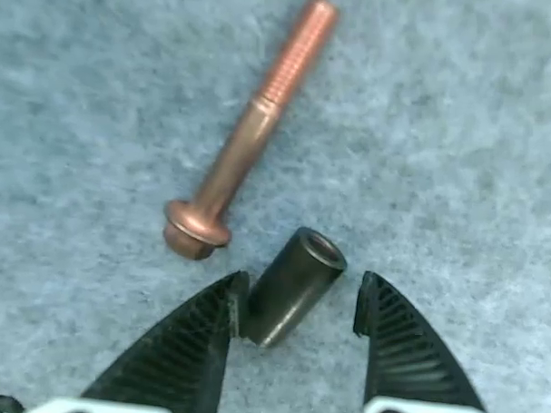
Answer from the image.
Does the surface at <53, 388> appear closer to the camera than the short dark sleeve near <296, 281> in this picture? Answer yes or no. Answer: No
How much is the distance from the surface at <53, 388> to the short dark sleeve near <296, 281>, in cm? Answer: ~10.8 cm
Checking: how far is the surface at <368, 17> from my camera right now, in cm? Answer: ~10.3 cm
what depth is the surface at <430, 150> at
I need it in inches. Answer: ~4.4 in
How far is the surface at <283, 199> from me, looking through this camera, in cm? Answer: ~12.1 cm
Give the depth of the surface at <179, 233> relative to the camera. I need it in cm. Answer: ~11.2 cm
